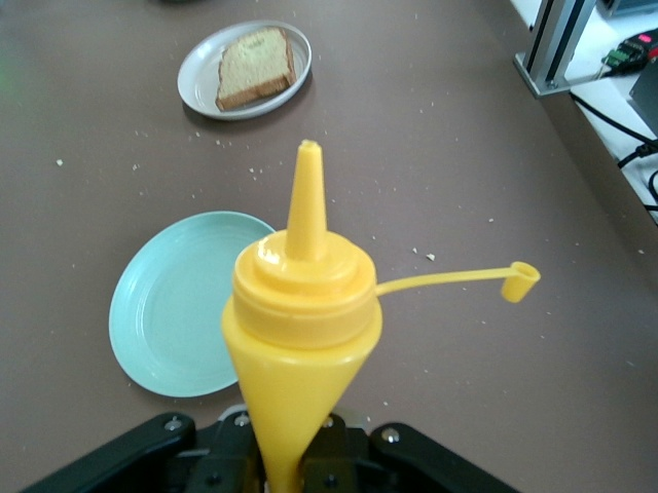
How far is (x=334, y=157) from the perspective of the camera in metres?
0.494

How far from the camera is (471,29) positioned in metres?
0.573

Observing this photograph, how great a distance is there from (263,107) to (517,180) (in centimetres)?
32.5

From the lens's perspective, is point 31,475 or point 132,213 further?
point 132,213

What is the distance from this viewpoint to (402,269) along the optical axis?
0.410 metres

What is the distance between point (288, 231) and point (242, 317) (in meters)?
0.024

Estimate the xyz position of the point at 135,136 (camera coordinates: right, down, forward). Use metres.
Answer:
(-0.284, -0.162, 0.571)

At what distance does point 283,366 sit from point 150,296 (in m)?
0.386

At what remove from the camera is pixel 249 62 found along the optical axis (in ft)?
1.849

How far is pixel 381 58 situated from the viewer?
57.1 centimetres

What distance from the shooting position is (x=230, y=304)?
10.1 centimetres

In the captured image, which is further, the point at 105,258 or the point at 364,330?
the point at 105,258

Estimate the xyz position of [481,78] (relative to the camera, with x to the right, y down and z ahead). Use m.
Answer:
(0.198, -0.225, 0.523)

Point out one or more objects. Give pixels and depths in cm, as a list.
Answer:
- bottle [300, 339]: 9.3 cm

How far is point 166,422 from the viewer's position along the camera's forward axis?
112mm

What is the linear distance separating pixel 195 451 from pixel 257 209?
38.7 centimetres

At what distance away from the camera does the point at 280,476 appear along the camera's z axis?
107 millimetres

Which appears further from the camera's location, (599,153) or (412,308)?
(599,153)
